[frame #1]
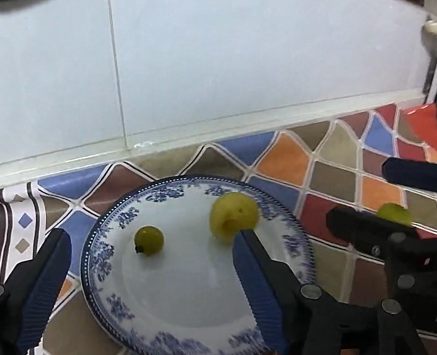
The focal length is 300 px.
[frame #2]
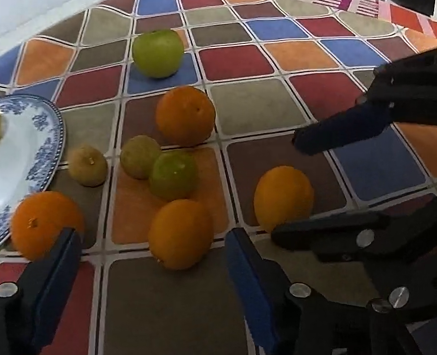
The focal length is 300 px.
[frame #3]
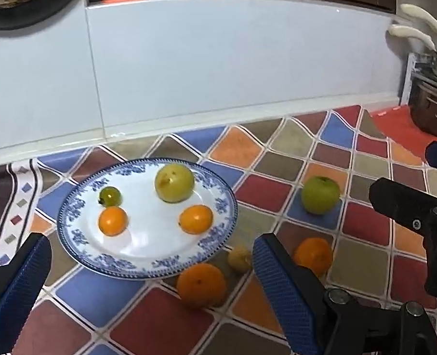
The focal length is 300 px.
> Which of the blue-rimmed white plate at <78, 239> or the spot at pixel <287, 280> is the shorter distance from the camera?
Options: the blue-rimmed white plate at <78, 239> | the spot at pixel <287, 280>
the spot at pixel <287, 280>
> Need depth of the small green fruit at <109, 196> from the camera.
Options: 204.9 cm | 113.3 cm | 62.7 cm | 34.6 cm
34.6 cm
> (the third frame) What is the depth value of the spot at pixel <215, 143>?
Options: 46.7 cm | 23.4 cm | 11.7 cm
46.7 cm
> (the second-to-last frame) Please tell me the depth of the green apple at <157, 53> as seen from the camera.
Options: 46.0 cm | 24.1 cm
24.1 cm
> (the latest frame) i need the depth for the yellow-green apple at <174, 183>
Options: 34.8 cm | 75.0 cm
34.8 cm
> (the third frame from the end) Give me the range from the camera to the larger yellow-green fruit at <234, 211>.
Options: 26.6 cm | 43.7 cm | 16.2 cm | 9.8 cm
26.6 cm
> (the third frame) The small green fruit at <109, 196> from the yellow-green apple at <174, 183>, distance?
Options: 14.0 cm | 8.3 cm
8.3 cm
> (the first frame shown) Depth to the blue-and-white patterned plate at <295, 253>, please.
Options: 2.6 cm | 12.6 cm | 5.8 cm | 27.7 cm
27.7 cm
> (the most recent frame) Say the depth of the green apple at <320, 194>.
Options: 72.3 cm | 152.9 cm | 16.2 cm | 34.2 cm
34.2 cm
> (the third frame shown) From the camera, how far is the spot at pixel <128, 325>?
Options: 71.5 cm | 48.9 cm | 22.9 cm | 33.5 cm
22.9 cm
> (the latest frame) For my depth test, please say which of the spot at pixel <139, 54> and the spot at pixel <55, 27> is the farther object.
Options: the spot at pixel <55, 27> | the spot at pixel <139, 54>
the spot at pixel <139, 54>
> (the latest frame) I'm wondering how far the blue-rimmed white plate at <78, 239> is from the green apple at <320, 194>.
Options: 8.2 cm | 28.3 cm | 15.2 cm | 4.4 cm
28.3 cm
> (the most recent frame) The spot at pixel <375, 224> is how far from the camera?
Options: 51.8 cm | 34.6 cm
34.6 cm
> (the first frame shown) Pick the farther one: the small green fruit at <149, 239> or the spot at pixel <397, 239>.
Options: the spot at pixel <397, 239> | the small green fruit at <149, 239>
the small green fruit at <149, 239>
